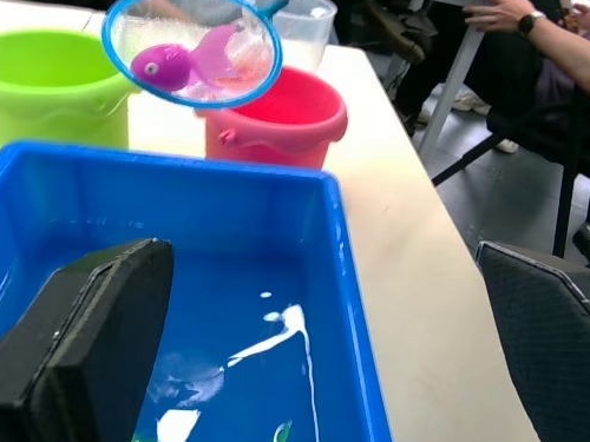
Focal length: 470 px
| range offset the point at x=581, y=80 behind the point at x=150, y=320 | 95.0 cm |
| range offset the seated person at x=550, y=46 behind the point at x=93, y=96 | 75.7 cm |
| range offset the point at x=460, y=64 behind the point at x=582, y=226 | 62.2 cm |
